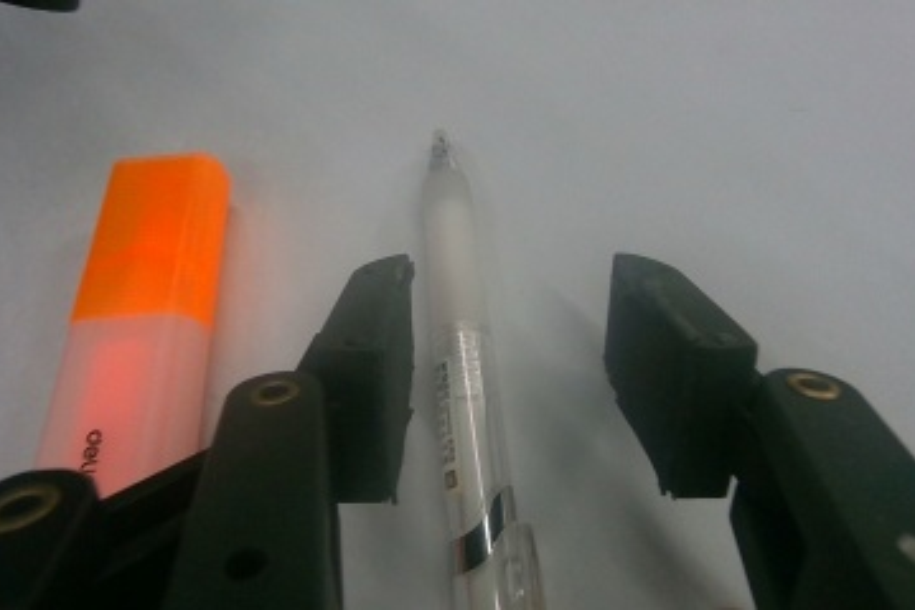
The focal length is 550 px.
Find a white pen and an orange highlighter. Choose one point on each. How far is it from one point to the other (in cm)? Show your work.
White pen: at (496, 568), depth ≈ 8.7 cm
Orange highlighter: at (125, 407), depth ≈ 9.3 cm
Difference across the image ≈ 6.7 cm
Depth difference = 9.3 - 8.7 = 0.6 cm
Straight-line distance = √(difference across the image² + depth difference²) = √(6.7² + 0.6²) = 6.7 cm
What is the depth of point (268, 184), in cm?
13.5
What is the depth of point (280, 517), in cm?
5.1
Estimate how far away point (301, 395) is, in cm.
6.8
